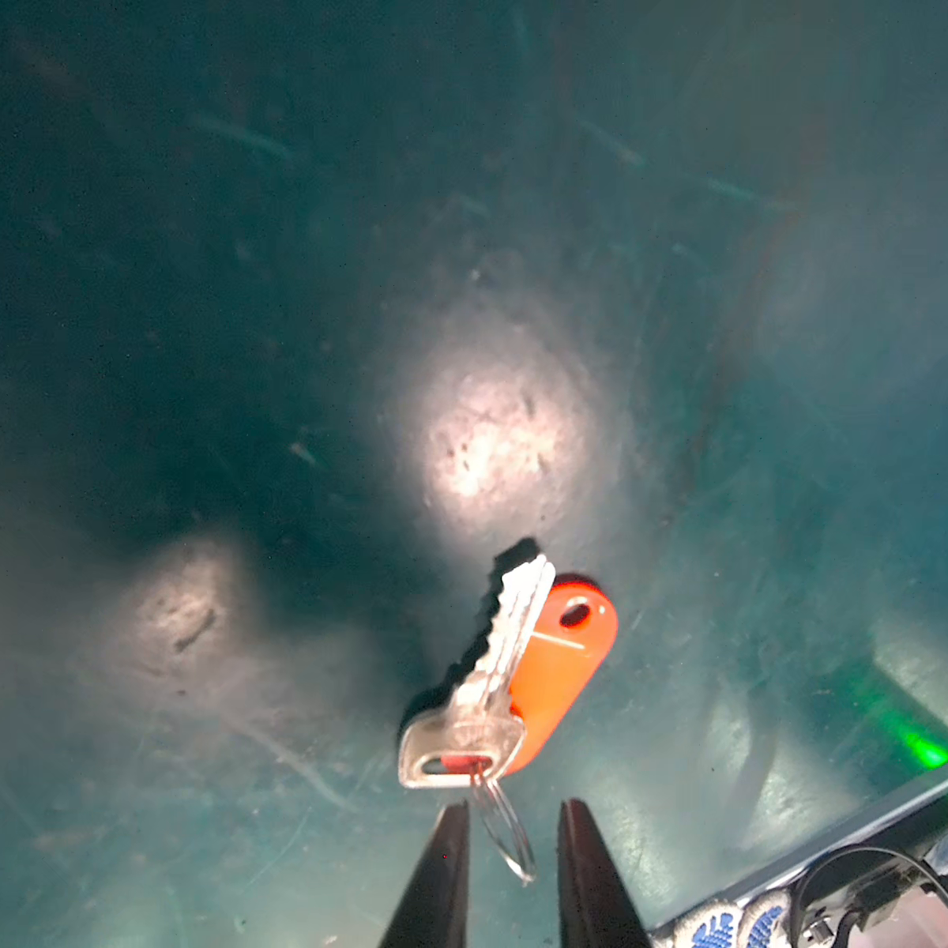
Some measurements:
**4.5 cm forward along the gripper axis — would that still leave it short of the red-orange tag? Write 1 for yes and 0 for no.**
0

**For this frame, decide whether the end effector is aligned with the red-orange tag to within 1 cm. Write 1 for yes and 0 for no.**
0

